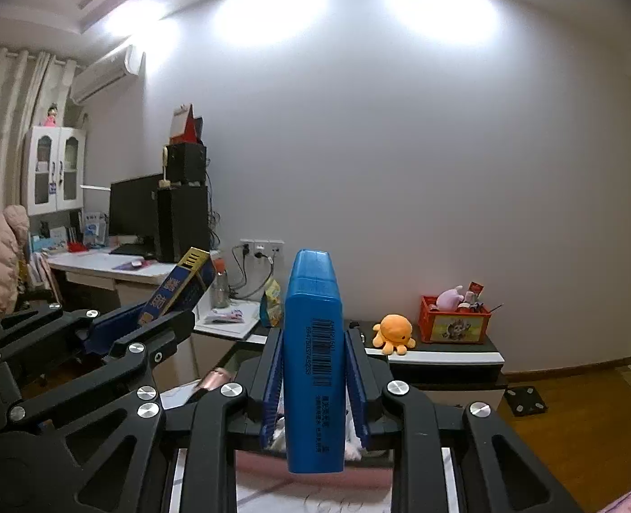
Depth to the spot at pixel [352, 367], please. Roughly is fine. Answer: 9 cm, roughly.
the red crate @ [455, 324] further than 200 cm from cam Answer: no
How far from the camera would you say the orange plush octopus @ [393, 330] is? Roughly is fine. Answer: It's 109 cm away.
Please report the distance between the lens and the barcode @ [315, 356]. Roughly is fine. Answer: Its depth is about 10 cm.
Estimate how far the spot at pixel [477, 194] lies from the orange plush octopus @ [393, 330] in the physical scene. Roughly is fine. Answer: 79 cm
Which one is more in the foreground, the low cabinet @ [444, 357] or the spot at pixel [477, 194]? Answer: Closer: the low cabinet @ [444, 357]
At what distance from the camera does the spot at pixel [438, 123] appear? Roughly is fine. Answer: That's 116 cm.
Is the gap between the camera and the spot at pixel [403, 136] smaller than 50 cm? Answer: no
